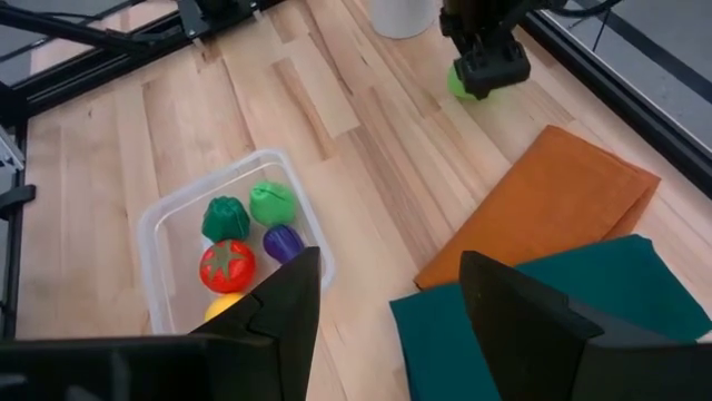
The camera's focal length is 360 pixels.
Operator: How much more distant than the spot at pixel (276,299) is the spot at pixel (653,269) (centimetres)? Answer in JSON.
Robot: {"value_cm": 22.7}
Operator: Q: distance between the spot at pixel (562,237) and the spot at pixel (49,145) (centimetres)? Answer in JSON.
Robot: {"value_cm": 70.4}
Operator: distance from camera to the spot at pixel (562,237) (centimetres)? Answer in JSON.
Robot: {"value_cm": 34.1}
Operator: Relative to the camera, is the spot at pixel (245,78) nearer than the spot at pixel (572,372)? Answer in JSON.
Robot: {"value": false}
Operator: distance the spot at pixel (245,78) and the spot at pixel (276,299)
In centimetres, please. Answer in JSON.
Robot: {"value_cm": 52.4}
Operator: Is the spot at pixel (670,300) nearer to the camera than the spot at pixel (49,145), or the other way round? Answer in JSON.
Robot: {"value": "spot at pixel (670,300)"}
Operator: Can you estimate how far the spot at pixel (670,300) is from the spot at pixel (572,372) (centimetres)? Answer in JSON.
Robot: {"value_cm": 31.3}
